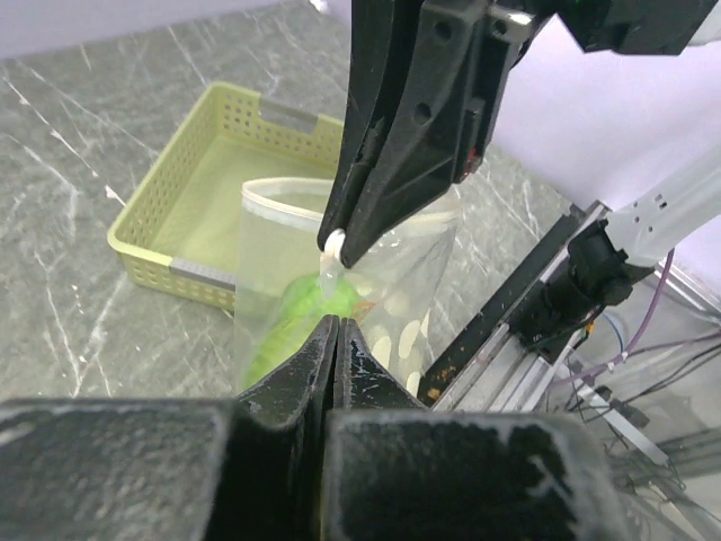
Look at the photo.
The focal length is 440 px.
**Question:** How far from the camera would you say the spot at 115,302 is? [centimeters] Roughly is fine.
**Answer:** 46

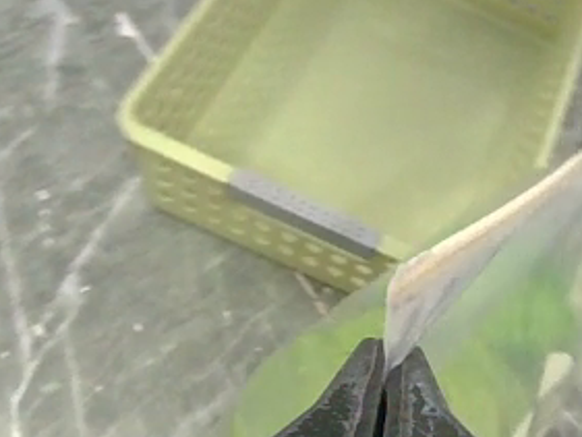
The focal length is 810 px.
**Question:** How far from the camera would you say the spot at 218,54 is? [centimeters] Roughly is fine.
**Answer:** 51

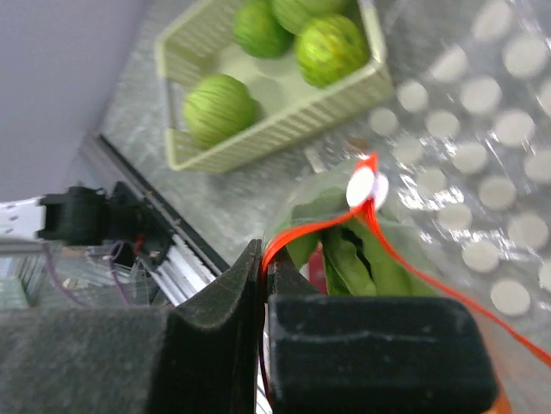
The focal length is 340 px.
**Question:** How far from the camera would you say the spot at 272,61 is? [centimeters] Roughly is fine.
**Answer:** 47

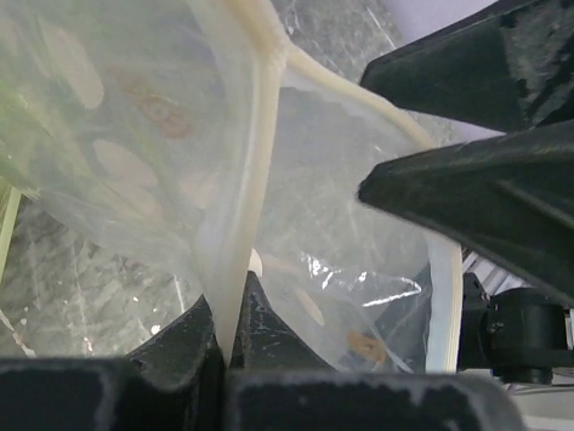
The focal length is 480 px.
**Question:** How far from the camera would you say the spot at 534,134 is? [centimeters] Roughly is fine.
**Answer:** 12

